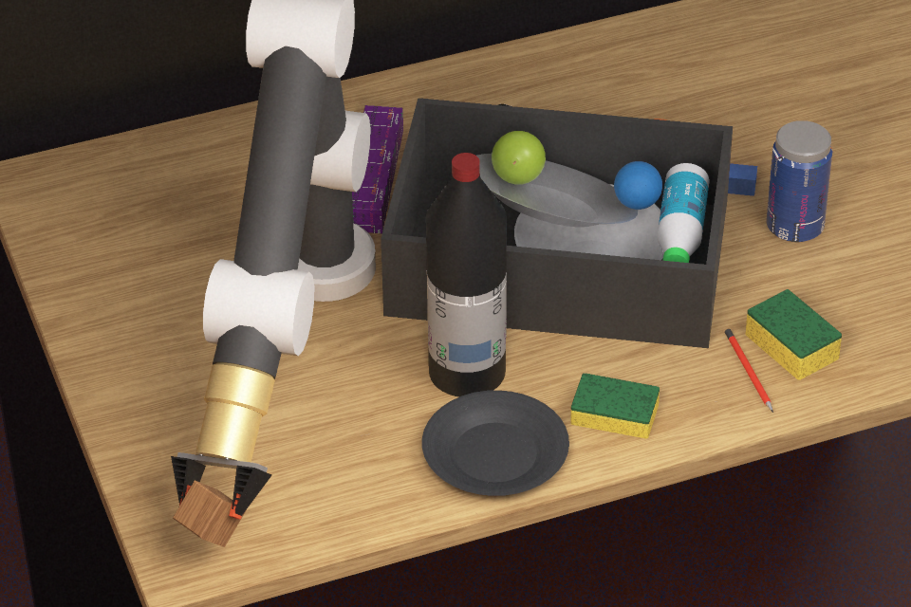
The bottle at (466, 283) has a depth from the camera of 3.05 metres.
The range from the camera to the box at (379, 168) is 3.41 metres.
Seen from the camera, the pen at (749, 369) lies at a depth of 3.19 metres.
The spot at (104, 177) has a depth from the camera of 3.46 metres.
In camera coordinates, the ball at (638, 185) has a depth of 3.26 metres.
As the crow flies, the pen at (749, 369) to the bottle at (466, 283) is 0.36 metres.
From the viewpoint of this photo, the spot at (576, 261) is 3.17 metres away.
